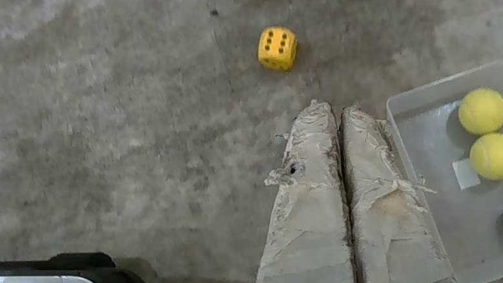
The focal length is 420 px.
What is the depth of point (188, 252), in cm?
62.5
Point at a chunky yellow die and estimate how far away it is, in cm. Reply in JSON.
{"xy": [277, 39], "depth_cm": 62.5}
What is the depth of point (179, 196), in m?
0.642
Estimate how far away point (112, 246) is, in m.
0.634
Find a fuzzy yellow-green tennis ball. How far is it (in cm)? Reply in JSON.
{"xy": [484, 110], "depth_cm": 57.9}
